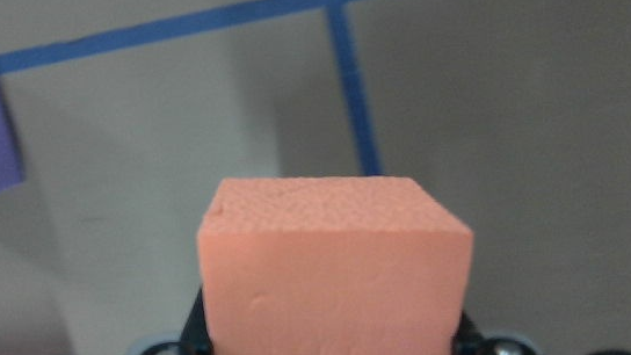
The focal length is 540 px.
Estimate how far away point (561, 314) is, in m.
0.263
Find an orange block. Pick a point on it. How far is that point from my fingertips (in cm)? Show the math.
Where the fingertips would meet: at (322, 301), depth: about 15.9 cm
Orange block: at (334, 276), depth: about 12.0 cm
Ahead = object depth - fingertip depth = 12.0 - 15.9 = -3.9 cm
Right of the fingertips: about 0.0 cm
Down from the fingertips: about -1.5 cm
Straight-line distance = sqrt(ahead^2 + right^2 + down^2) = sqrt((-3.9)^2 + 0.0^2 + (-1.5)^2) = 4.2 cm
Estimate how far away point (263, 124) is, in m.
0.261
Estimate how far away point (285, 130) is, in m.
0.260
